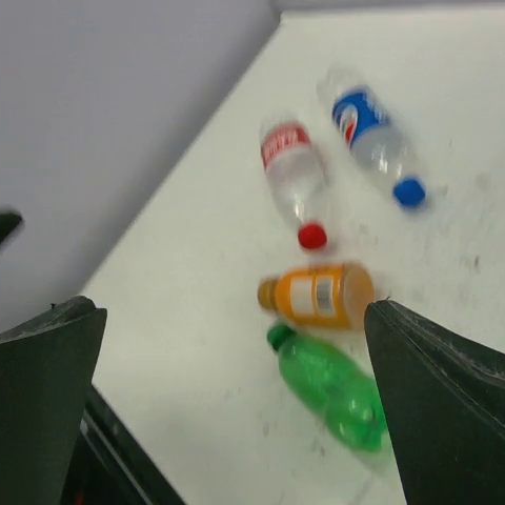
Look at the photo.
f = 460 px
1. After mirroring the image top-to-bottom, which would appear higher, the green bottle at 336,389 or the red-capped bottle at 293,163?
the green bottle
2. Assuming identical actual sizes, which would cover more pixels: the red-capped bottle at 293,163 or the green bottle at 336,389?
the green bottle
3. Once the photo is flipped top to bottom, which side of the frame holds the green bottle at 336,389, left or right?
right
